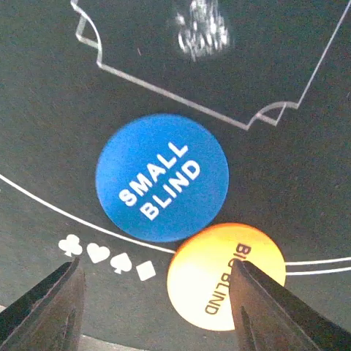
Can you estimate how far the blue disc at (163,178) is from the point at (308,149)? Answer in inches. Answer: 2.2 inches.
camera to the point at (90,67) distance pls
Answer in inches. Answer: 3.8 inches.
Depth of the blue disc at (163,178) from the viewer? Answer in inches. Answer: 4.1 inches.
